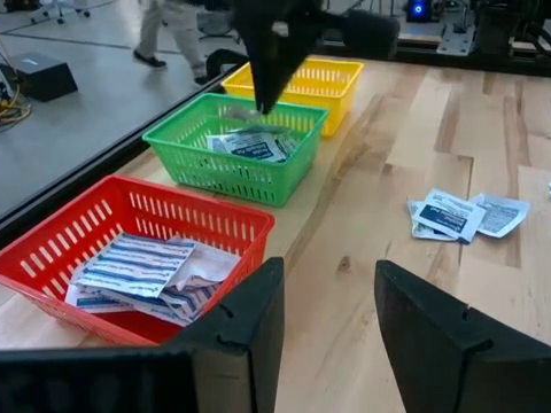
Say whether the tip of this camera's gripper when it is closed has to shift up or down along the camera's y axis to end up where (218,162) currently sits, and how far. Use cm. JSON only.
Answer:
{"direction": "up", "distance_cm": 5.9}

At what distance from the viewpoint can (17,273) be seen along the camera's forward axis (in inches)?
9.88

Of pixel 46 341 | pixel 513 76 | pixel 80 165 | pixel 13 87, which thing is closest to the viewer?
pixel 46 341

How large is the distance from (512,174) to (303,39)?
0.818ft

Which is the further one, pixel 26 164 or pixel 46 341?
pixel 26 164

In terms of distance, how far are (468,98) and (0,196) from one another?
215.3 cm

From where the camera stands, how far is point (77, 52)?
148.40 inches

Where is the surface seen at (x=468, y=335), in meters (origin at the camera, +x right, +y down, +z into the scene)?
(0.034, 0.022, 0.062)

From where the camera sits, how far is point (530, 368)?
1.72 inches

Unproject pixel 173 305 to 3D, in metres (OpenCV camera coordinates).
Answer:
(-0.063, 0.063, 0.237)

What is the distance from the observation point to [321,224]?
0.328 meters

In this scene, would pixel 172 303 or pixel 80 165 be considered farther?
pixel 80 165

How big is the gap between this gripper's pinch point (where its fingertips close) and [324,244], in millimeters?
201

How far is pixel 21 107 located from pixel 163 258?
3148 mm

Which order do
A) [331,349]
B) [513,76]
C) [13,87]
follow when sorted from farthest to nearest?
1. [13,87]
2. [513,76]
3. [331,349]

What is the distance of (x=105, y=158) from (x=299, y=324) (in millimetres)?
286

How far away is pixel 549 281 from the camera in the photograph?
0.258 metres

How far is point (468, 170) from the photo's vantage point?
0.372m

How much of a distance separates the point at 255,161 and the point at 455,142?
24.9cm

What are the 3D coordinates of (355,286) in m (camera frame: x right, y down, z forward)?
(0.059, 0.059, 0.272)

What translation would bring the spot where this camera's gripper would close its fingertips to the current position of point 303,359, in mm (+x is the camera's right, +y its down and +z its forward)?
(1, 76, 123)

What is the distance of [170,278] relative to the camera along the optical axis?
9.83 inches

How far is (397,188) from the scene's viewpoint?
358 mm

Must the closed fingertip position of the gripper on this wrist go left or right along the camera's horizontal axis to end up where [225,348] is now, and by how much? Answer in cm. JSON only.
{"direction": "left", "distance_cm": 2.5}

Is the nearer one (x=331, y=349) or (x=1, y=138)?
(x=331, y=349)

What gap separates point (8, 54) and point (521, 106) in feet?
13.759

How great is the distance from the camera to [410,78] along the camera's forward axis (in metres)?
0.573
